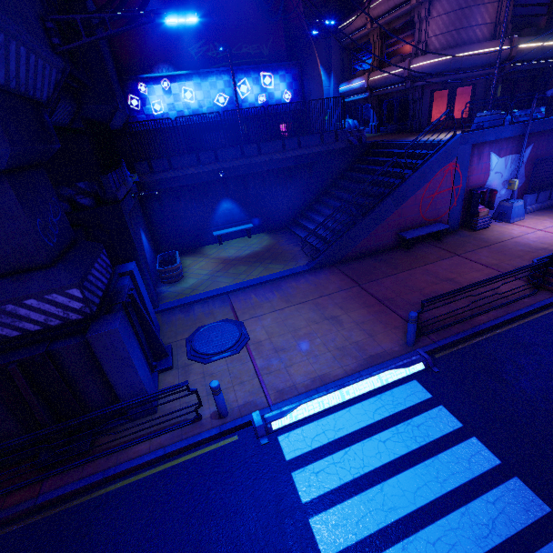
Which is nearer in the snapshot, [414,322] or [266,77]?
[414,322]

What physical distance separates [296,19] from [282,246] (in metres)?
18.4

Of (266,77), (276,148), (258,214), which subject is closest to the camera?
(276,148)

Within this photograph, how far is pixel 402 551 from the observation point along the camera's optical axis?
4.65 metres

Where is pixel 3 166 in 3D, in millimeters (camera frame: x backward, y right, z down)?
(-5156, -4852, -1947)

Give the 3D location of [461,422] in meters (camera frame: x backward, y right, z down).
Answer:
(-6.37, 4.04, 3.18)

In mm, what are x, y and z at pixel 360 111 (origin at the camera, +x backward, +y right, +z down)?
(-28363, 8235, -16154)

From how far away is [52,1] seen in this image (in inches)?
364

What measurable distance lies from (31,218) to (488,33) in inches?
1032

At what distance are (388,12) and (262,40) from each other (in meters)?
9.70

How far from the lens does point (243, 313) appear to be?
10.9m

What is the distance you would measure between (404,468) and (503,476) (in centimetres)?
172

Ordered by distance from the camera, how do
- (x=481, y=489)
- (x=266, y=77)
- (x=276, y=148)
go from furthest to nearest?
1. (x=266, y=77)
2. (x=276, y=148)
3. (x=481, y=489)

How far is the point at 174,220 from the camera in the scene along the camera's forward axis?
16653 millimetres

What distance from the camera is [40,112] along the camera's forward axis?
259 inches

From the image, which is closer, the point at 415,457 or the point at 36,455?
the point at 415,457

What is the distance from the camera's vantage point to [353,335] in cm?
904

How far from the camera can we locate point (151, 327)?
8495 mm

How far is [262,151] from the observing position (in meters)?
16.8

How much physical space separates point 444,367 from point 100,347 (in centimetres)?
839

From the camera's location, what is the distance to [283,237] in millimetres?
17360

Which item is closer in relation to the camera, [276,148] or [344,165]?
[276,148]

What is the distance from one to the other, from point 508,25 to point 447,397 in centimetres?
2387
